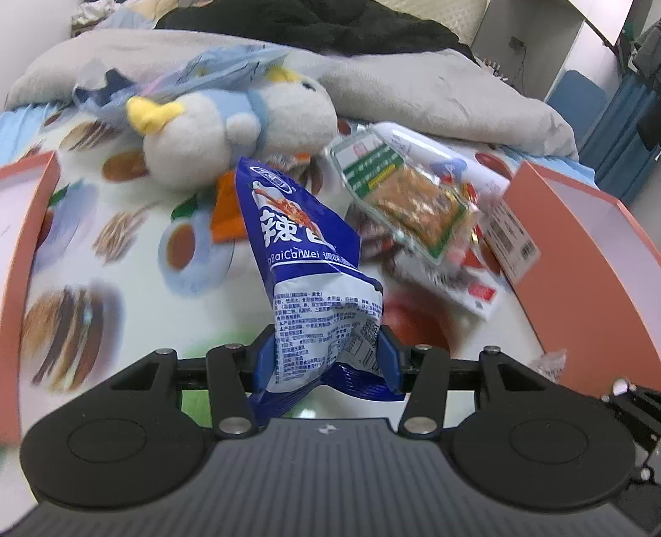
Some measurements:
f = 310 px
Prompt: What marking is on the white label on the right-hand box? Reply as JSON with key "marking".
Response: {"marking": "barcode"}

Prompt: Work out how far the grey blanket near 434,97 is from the camera's viewpoint. Report lengths in cm. Leave out the unit.
Response: 50.0

Prompt: Find the distance between the spot at 368,209 and the camera. Report lengths in cm. Leave out the unit.
Response: 28.5

Prompt: From the camera's point of view, is the spot at 80,201 or the spot at 278,387 farther away?
Response: spot at 80,201

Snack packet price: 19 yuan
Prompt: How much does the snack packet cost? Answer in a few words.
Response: 19 yuan

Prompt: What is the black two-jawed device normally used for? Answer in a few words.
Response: Gripping and holding objects

Prompt: Say the depth of the spot near 120,256. Report lengths in cm. Leave out the unit.
Response: 23.2

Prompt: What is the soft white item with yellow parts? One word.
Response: Plushie

